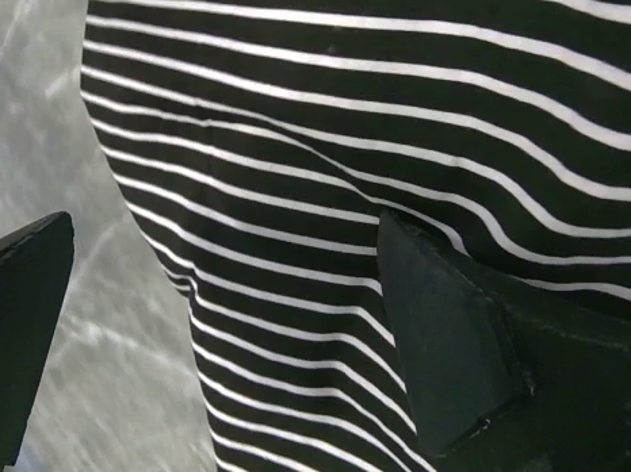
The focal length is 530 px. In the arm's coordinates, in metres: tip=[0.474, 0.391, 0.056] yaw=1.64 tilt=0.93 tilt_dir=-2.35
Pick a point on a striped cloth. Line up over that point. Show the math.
Striped cloth: at (344, 29)
Spot straight below the gripper: (273, 205)
Error right in the image ≈ 0.022 m
Error up in the image ≈ 0.053 m
Image right, in the arm's axes = (cos(yaw), sin(yaw)) = (cos(1.64), sin(1.64)) = (-0.069, 0.998)
Image up, in the arm's axes = (-sin(yaw), cos(yaw)) = (-0.998, -0.069)
Move = error right × image right + error up × image up = 0.022 × (-0.069, 0.998) + 0.053 × (-0.998, -0.069) = (-0.054, 0.018) m
New position = tip + move = (0.474, 0.391) + (-0.054, 0.018) = (0.420, 0.409) m
Length of the move = √((-0.054)² + 0.018²) = 0.057 m
Lined up before the move (within 0.02 m)? 0.057 ≥ 0.02, so no
